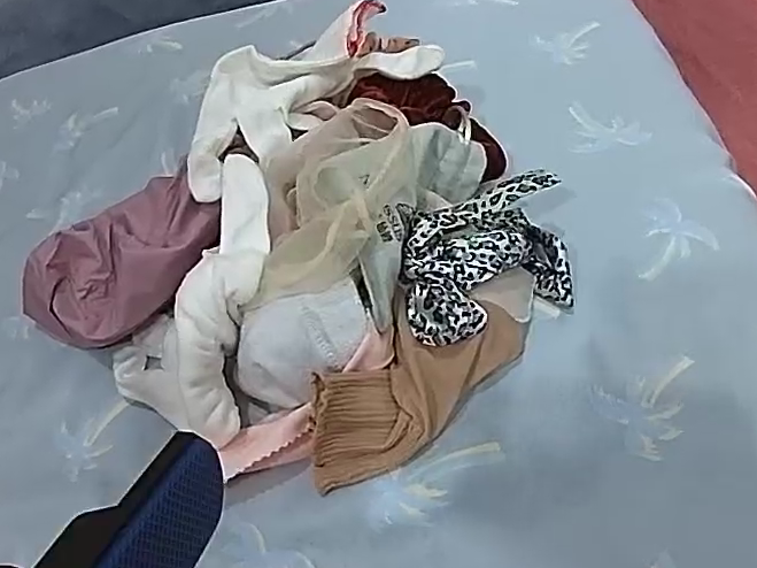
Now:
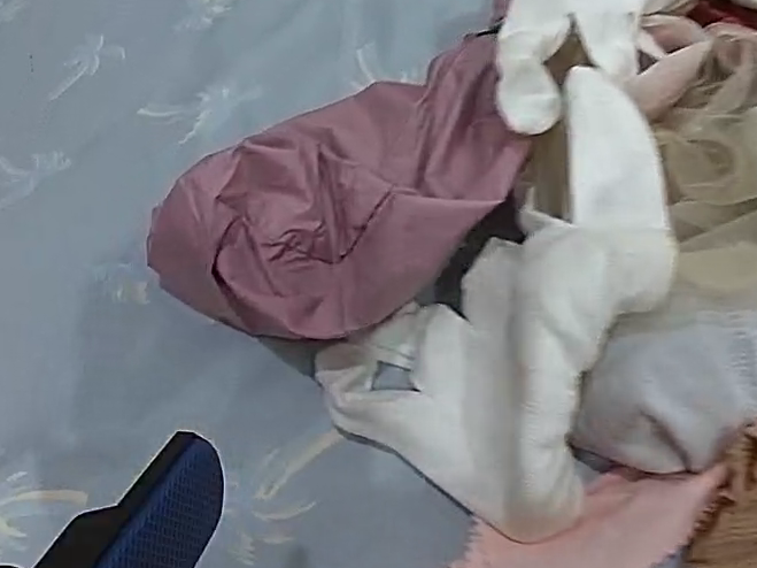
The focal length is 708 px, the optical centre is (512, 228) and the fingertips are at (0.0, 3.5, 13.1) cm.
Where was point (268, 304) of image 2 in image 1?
[77, 325]
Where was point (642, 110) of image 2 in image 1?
[266, 175]
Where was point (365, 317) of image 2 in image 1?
[123, 326]
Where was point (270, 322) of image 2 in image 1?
[80, 336]
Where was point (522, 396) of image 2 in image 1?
[179, 358]
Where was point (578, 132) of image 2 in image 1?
[225, 196]
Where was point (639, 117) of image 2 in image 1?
[261, 180]
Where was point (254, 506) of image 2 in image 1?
[82, 450]
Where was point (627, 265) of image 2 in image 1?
[222, 273]
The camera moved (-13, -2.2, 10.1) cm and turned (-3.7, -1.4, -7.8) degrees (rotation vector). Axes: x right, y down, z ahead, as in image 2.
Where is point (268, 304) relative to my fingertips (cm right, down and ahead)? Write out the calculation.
Same point in image 1: (77, 325)
Lens distortion: too large to triangulate
Depth by eye ≈ 18.9 cm
Right of the camera ≈ -6.8 cm
Down from the camera ≈ 2.1 cm
Offset = (right, down, depth) - fingertips = (-6.8, 2.1, 18.9) - (0.0, 3.5, 13.1) = (-6.8, -1.4, 5.8) cm
Is that point where the fingertips would close? no
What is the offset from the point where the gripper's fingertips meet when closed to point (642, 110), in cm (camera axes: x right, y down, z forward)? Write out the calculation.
Same point in image 1: (266, 175)
Lens distortion: small
Without the rotation = (266, 175) rotated by (3.7, 1.4, 7.8) degrees = (296, 98)
Disparity in x = 296 - 642 = -346 px
Pixels from centre = 296 - 512 = -216 px
Depth = (focal length × move right - pixels from centre × move ahead) / disparity = (708 × (-13) - (-216) × 10.1) / (-346) = (-9204 - (-2181.6)) / (-346) = -7022.4 / (-346) = 20.3 cm
Right of the camera = (x - centre x) × depth / focal length = (642 - 512) × 20.3 / 708 = 3.7 cm
Down from the camera = (y - centre y) × depth / focal length = (110 - 228) × 20.3 / 708 = -3.4 cm
Offset = (right, down, depth) - fingertips = (3.7, -3.4, 20.3) - (0.0, 3.5, 13.1) = (3.7, -6.9, 7.2) cm
Is that point where the fingertips would close? no
